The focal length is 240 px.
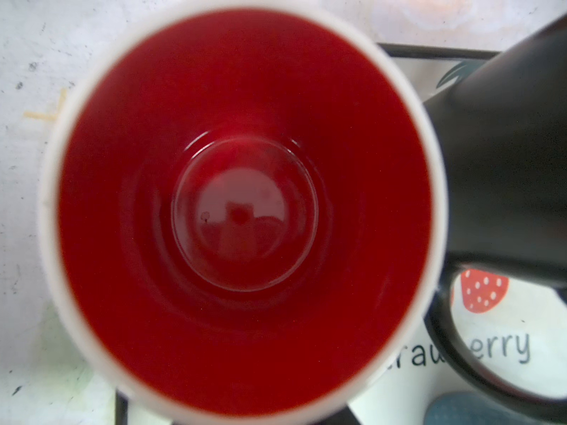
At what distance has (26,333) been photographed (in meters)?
0.11

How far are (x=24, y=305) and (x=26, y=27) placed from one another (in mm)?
135

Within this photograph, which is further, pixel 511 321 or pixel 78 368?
pixel 511 321

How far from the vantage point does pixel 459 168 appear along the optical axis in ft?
0.27

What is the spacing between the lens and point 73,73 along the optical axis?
117 millimetres

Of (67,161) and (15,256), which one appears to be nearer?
(67,161)

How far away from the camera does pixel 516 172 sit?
0.217 feet

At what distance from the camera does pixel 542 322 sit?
162 mm

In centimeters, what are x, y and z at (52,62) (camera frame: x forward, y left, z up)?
(11.5, 12.3, 7.4)

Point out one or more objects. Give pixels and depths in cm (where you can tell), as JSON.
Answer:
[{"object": "red-inside white mug", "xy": [243, 206]}, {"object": "black mug", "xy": [524, 165], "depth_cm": 6.4}]

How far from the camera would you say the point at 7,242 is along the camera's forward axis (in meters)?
0.11

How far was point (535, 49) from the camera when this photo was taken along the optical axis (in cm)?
6.8

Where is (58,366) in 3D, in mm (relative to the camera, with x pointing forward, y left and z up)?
(113, 112, -72)

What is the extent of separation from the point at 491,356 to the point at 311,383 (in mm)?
159

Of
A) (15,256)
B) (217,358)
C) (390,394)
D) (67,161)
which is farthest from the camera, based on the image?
(390,394)

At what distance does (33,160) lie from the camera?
0.370 feet

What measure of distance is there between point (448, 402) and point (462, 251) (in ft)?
0.32
